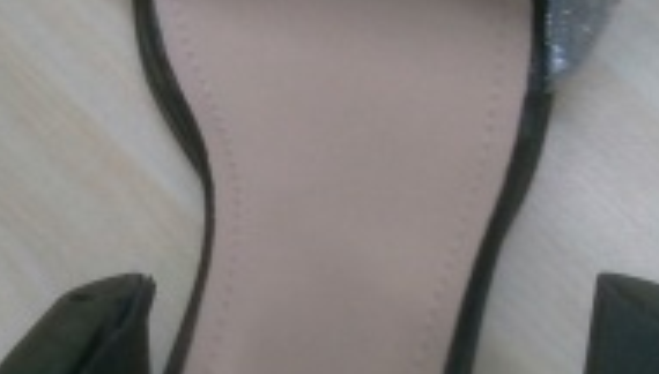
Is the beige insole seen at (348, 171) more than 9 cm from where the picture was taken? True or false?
true
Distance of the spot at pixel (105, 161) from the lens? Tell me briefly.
Maybe 16.8 cm.
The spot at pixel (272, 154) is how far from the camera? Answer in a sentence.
I'd estimate 14.5 cm.
